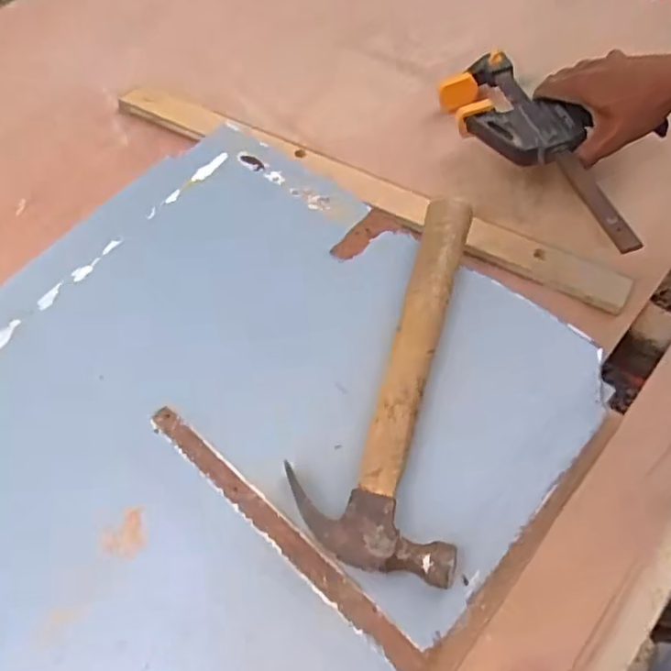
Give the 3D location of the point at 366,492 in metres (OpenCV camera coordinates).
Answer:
(0.021, 0.108, 0.430)

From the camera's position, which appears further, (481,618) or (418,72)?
(418,72)

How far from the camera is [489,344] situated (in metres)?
0.508

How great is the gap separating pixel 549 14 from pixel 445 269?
1.590 feet

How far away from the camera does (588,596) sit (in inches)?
17.64

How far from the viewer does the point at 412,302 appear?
1.630 ft

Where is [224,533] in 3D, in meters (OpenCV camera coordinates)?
(-0.081, 0.144, 0.454)

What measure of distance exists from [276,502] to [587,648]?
0.238 meters

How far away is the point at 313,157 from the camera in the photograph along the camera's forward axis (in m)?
0.678

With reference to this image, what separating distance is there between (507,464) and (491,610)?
0.102m

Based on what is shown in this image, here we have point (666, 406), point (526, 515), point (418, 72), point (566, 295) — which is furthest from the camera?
point (418, 72)

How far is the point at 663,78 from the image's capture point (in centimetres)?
52.2

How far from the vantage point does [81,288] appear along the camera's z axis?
58.9cm

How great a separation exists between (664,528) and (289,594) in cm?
28.4

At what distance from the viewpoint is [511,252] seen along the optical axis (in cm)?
61.2

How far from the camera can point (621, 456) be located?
0.486m

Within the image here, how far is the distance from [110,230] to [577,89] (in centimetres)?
46.1

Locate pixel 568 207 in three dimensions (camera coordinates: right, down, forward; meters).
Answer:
(0.233, -0.128, 0.625)

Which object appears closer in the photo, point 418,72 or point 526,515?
point 526,515

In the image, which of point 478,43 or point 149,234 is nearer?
point 149,234

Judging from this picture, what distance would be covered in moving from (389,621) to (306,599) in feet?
0.184

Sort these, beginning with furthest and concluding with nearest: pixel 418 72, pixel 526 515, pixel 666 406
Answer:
pixel 418 72 → pixel 666 406 → pixel 526 515

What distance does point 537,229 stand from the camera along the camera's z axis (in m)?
0.621
